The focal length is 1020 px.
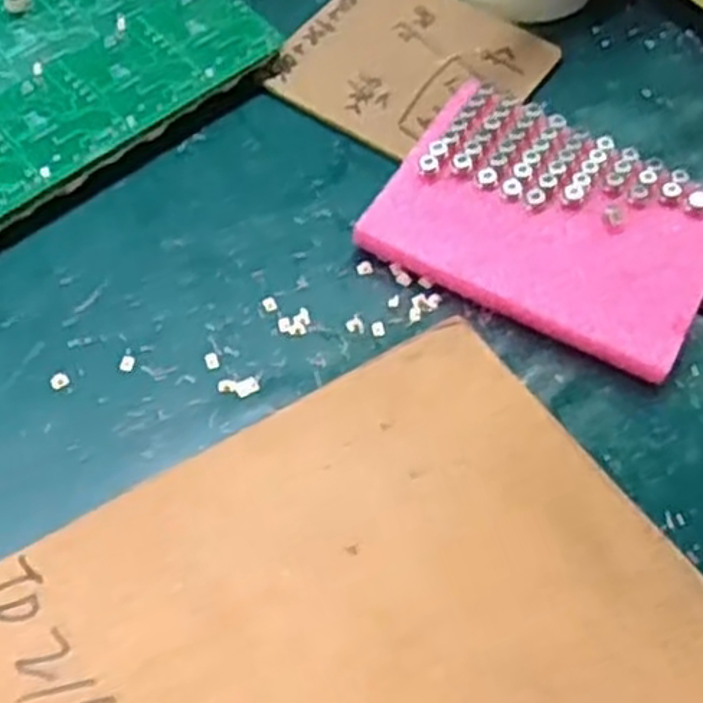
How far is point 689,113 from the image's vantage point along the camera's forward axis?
0.51 metres

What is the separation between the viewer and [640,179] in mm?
454

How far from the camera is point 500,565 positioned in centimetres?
33.6

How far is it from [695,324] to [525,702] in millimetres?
190

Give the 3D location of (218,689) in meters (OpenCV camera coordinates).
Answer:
(-0.041, 0.104, 0.308)

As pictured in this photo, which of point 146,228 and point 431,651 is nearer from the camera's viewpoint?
point 431,651

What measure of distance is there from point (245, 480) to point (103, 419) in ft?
0.22

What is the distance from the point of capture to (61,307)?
16.04 inches

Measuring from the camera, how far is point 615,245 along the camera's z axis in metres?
0.43

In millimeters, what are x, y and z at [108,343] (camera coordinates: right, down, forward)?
(-95, -3, 399)

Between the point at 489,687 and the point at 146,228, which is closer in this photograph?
the point at 489,687

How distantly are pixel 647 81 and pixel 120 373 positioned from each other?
1.020 ft

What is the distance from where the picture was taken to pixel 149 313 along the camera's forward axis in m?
0.41

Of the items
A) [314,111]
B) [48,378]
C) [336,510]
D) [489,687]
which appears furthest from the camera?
[314,111]

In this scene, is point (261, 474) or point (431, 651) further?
point (261, 474)

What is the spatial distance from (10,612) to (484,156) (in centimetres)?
27.1

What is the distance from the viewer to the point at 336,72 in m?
0.50

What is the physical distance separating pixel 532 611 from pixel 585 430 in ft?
0.32

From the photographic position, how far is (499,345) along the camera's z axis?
1.372 ft

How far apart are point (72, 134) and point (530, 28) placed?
0.799 ft

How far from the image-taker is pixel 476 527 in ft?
1.13

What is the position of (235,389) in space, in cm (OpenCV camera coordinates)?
(-4.5, 1.5, 39.2)

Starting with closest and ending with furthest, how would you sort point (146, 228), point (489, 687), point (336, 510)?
point (489, 687), point (336, 510), point (146, 228)
